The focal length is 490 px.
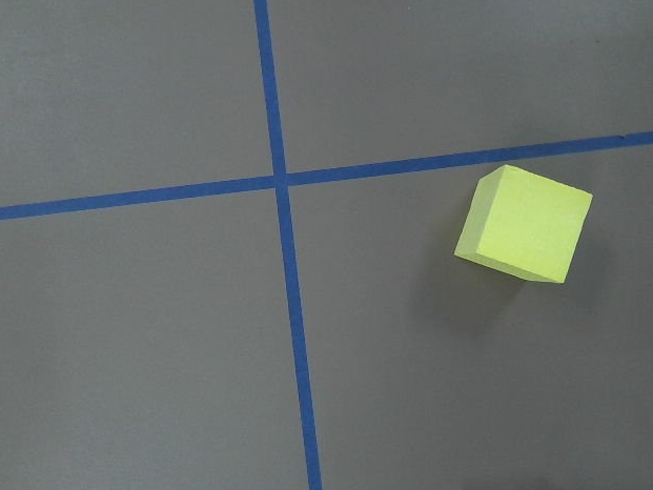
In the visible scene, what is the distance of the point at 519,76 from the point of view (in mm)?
383

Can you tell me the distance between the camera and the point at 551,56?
1.256 feet

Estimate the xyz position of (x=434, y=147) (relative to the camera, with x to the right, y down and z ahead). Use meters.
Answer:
(0.084, -0.076, 0.382)

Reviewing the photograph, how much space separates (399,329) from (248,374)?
0.401 ft

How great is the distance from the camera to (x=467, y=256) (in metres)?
0.35

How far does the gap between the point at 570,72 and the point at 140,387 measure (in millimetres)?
417

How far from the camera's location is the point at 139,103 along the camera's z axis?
38.5cm

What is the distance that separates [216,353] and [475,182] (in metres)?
0.24

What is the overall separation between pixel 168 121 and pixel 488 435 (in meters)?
0.35

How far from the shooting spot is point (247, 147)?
383 millimetres

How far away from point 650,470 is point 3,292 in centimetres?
52.4

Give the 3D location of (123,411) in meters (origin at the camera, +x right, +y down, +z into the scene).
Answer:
(-0.159, 0.131, 0.380)

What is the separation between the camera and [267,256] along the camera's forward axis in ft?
1.25

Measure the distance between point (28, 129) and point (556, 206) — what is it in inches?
15.63

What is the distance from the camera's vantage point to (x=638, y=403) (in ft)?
1.23

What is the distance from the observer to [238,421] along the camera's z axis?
379mm

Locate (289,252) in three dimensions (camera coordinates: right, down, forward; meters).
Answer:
(-0.029, 0.006, 0.381)

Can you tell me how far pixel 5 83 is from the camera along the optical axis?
1.270 feet
